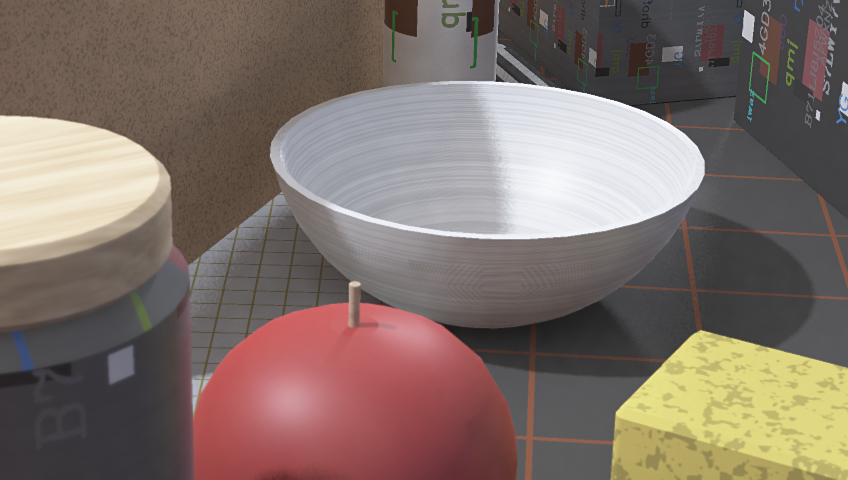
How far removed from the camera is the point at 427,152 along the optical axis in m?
0.650

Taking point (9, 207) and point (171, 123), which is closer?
point (9, 207)

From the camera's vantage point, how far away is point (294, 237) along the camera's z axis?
2.113 feet

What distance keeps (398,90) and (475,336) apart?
0.104m

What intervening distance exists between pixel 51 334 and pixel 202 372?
23.6 centimetres

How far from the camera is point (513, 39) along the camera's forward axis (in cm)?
85.3

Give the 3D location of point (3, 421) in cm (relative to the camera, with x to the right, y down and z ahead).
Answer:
(-7.0, 3.0, 31.6)

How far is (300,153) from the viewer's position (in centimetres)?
61.2

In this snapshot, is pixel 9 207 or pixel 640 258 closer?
pixel 9 207

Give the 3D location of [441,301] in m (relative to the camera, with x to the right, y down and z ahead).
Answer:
(0.005, 0.018, 0.556)

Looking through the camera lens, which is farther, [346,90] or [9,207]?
[346,90]

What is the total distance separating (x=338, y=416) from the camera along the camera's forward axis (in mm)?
405

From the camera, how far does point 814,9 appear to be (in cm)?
68.9

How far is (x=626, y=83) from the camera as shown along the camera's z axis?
776 mm

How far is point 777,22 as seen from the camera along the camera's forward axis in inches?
28.36

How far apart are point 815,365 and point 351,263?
13.9 cm

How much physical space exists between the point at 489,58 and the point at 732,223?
0.109 m
